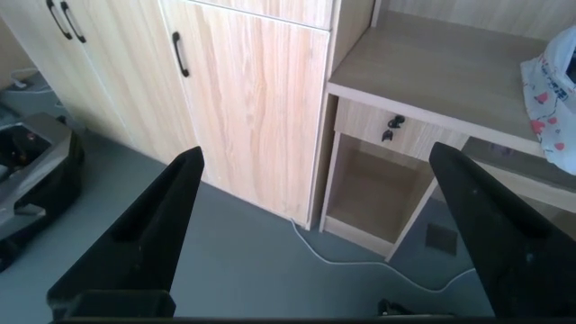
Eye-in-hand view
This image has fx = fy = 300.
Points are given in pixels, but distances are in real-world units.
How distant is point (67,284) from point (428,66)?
76.6 centimetres
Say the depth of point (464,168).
10.8 centimetres
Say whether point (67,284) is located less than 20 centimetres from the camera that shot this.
yes
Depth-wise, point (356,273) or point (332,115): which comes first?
point (332,115)
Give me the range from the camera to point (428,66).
68.0 centimetres
